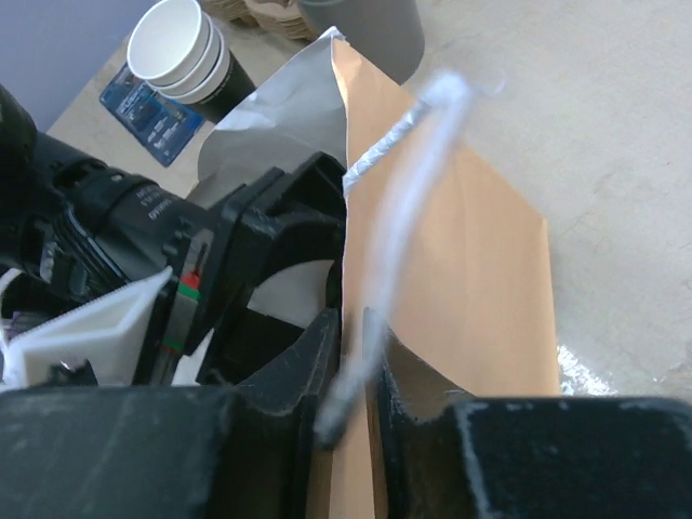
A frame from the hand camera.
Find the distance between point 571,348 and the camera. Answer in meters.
0.368 meters from the camera.
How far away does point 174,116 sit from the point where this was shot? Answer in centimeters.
The camera is 57.4 centimeters from point 174,116.
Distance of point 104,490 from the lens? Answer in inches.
It's roughly 1.2 inches from the lens.
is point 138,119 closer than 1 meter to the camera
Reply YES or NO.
YES.
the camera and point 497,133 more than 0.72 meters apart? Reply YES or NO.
NO.
